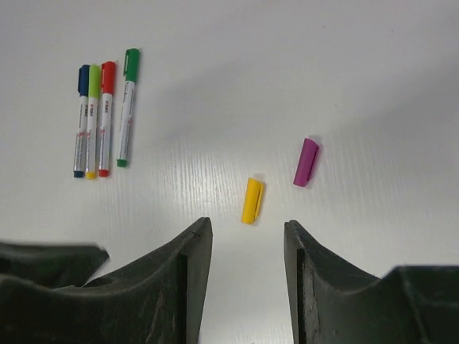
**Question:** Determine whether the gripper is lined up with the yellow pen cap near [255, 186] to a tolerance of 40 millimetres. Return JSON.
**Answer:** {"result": false}

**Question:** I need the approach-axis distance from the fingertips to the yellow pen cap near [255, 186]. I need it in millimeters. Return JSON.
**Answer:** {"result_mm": 100}

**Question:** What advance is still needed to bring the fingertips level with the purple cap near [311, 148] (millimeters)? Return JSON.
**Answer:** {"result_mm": 118}

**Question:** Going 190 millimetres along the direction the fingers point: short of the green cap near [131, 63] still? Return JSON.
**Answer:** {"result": true}

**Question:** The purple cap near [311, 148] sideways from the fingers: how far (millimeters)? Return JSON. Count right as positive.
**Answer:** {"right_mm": 48}

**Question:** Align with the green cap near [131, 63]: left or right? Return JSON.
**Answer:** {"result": "left"}

